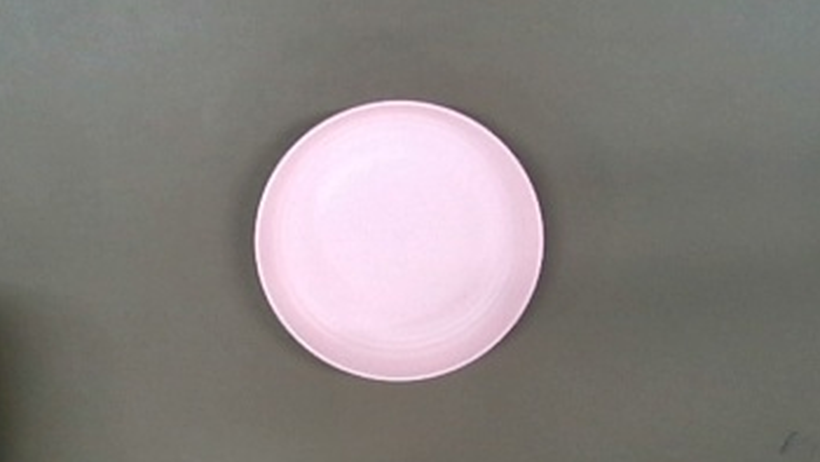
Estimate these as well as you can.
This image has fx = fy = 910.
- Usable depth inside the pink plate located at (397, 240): 0.7in
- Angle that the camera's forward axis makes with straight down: 11°
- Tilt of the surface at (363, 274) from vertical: 89°
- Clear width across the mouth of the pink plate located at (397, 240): 7.3in
